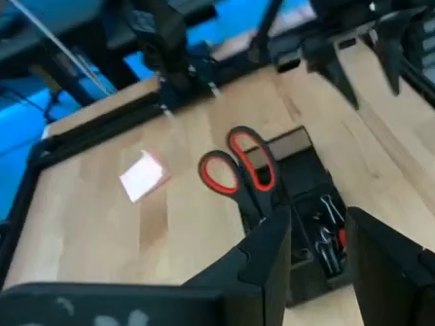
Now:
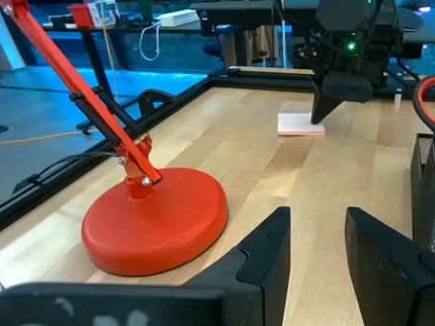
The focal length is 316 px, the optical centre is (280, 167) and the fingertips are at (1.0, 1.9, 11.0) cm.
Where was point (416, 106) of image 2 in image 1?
[207, 180]
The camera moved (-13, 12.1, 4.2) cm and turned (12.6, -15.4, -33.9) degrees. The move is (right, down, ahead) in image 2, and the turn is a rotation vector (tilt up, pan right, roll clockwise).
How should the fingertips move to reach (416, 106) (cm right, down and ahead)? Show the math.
Match in image 1: (207, 180)
Lens distortion: small
With the camera's turn undone = (207, 180) rotated by (-12.6, 15.4, 33.9) degrees = (273, 228)
Parallax in x = 273 - 416 = -143 px
Pixels from centre = 273 - 280 = -7 px
Depth = (focal length * move right - pixels from centre * move ahead) / parallax = (316 * (-13) - (-7) * 4.2) / (-143) = (-4108 - (-29.4)) / (-143) = -4078.6 / (-143) = 28.5 cm
Right of the camera = (x - centre x) * depth / focal length = (416 - 280) * 28.5 / 316 = 12.3 cm
Down from the camera = (y - centre y) * depth / focal length = (106 - 167) * 28.5 / 316 = -5.5 cm
From the fingertips = (right, down, depth) - fingertips = (12.3, -5.5, 28.5) - (1.0, 1.9, 11.0) = (11.3, -7.4, 17.5) cm
Would the fingertips close on that exact spot? no
